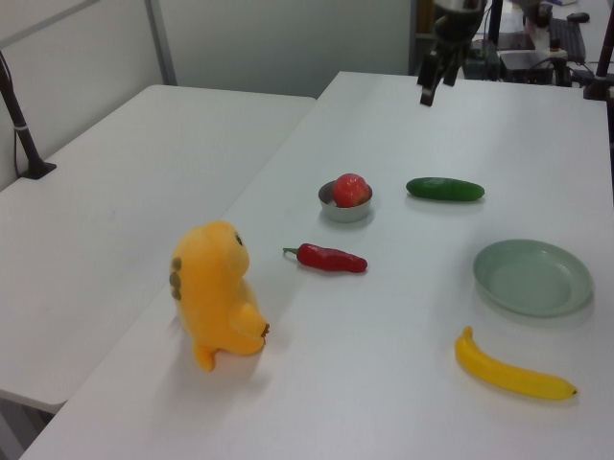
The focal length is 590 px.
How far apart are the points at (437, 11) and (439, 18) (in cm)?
1.3
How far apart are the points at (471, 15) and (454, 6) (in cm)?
4.3
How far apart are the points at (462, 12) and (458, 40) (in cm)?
4.4
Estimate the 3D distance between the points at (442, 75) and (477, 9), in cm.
11.8
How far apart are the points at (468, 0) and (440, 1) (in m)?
0.04
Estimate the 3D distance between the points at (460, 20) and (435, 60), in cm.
7.1
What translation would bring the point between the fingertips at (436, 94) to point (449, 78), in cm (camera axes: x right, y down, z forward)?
2.7, -3.4, 1.6
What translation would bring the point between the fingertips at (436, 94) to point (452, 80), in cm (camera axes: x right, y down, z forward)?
3.2, -3.0, 1.5
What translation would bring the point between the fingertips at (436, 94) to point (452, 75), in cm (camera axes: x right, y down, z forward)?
3.0, -3.7, 1.0
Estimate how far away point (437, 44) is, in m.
0.96
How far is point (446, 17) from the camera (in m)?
0.94
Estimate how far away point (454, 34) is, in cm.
94.4
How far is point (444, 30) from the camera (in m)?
0.94
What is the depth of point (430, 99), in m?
1.02
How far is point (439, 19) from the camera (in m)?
0.94
